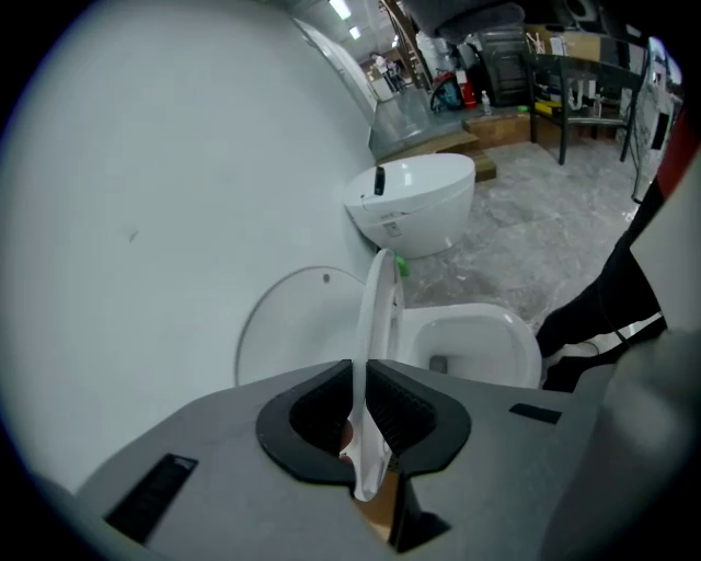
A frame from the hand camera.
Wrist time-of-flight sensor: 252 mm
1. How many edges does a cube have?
A cube has 12 edges.
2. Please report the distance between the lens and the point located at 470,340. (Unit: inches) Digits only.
17.7
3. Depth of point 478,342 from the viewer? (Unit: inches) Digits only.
17.2
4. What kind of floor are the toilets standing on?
A grey, marble-look floor
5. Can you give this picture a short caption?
A gripper reaches over an open white toilet beside a plain white wall, with another toilet farther back.
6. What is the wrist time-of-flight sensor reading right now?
The wrist time-of-flight sensor reads 252 mm.
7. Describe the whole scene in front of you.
Your gripper is over a white toilet with its seat raised, next to a smooth white wall. A second white toilet stands farther along the wall, on a grey floor. A person's dark-clothed legs are on the right, and the background is cluttered with furniture and assorted items.
